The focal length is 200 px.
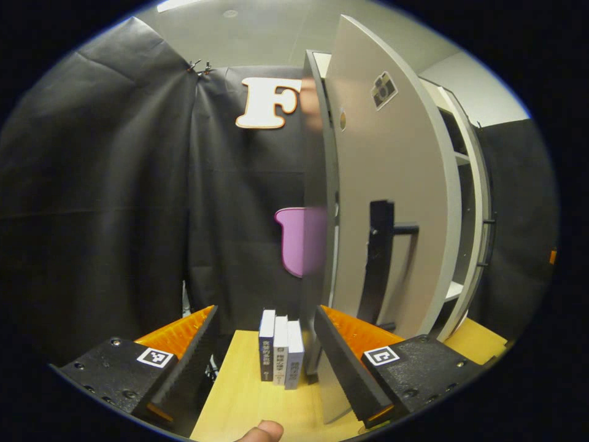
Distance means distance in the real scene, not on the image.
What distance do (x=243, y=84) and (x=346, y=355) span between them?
37.17 inches

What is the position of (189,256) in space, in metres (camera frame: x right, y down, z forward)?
(-0.359, 0.142, 0.599)

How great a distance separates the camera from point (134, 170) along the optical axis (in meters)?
0.347

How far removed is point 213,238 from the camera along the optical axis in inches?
26.16

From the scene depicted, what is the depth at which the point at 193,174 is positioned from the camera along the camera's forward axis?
0.605 meters

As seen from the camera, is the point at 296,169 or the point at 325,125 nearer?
the point at 325,125

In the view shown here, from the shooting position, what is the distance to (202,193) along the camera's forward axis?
625 mm

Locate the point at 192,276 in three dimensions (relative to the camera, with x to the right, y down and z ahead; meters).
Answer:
(-0.358, 0.227, 0.603)

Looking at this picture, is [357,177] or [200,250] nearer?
[357,177]

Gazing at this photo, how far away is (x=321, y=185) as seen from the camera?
383 mm

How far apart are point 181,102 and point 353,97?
2.069 ft

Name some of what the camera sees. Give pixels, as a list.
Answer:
- tabletop (243, 405)
- dark bar handle (381, 258)

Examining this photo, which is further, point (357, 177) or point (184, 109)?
point (184, 109)

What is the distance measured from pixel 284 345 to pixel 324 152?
494 mm

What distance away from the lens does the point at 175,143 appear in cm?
50.0

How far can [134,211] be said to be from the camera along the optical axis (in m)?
0.355

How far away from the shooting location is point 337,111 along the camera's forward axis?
0.307 m

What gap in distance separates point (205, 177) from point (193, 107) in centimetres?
35.5
